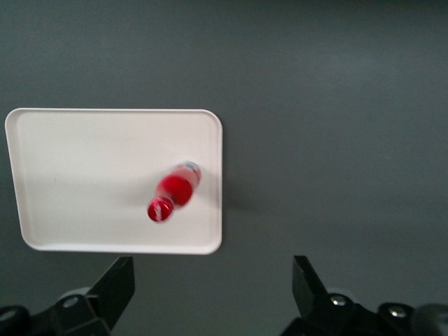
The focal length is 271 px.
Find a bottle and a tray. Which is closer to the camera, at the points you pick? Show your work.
Bottle: pixel (175, 190), depth ~ 35.9 cm
Tray: pixel (84, 160), depth ~ 49.1 cm
Depths: 35.9 < 49.1
Closer: bottle
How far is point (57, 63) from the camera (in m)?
0.460
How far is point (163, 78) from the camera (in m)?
0.463
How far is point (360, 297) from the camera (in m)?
0.538
